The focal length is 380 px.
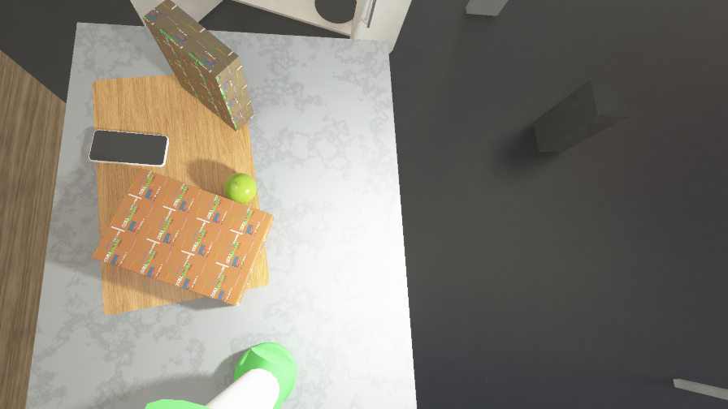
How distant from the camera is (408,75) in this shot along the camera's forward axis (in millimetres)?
1884

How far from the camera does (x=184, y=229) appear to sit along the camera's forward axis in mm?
745

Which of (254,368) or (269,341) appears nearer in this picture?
(254,368)

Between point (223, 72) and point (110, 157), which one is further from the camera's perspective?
point (110, 157)

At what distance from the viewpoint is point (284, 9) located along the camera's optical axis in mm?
1837

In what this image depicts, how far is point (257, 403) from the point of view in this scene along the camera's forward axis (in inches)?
17.78

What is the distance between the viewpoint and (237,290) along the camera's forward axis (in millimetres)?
735

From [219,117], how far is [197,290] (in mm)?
388

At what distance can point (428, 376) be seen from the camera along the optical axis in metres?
1.564

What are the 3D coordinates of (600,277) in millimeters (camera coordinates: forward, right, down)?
(1800, 1130, 348)

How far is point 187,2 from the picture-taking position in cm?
162.2

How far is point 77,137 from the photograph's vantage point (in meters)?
0.801

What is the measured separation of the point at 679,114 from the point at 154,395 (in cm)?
273.0

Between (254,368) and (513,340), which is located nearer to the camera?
(254,368)

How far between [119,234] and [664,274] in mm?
2282

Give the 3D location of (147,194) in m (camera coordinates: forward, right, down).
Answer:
(0.749, -0.432, -0.020)

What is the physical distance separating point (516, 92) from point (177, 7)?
1740 mm

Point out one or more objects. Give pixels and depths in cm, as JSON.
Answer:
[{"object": "box", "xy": [185, 237], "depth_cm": 74.2}, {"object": "phone", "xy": [128, 148], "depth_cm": 80.5}]
